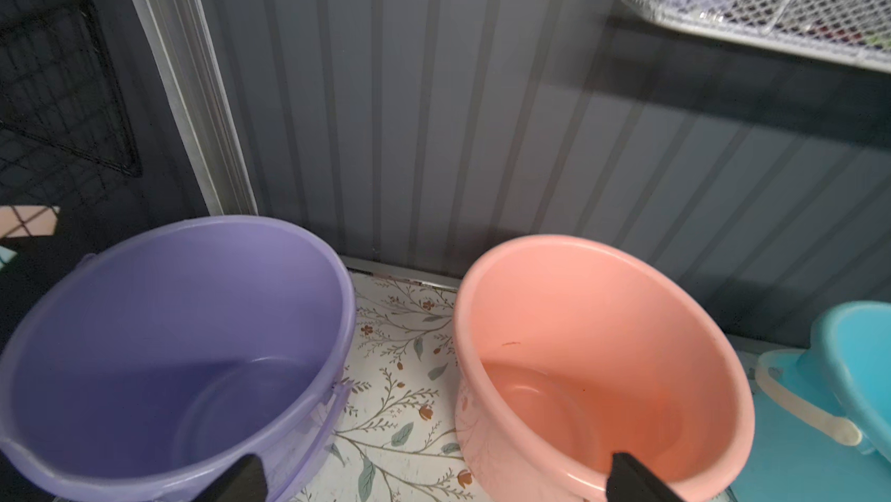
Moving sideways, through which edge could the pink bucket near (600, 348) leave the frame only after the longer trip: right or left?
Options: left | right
left
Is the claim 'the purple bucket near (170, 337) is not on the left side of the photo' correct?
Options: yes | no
no
